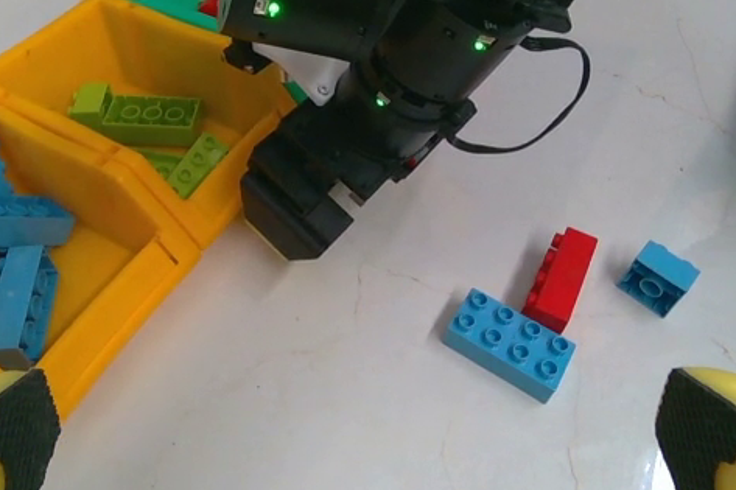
Would taping a card over the right half of the image leave the red lego at <556, 287> mostly uncovered? Answer: no
Would a gripper nudging the red lego at <556, 287> straight to the image's vertical midline push it left or right? Answer: left
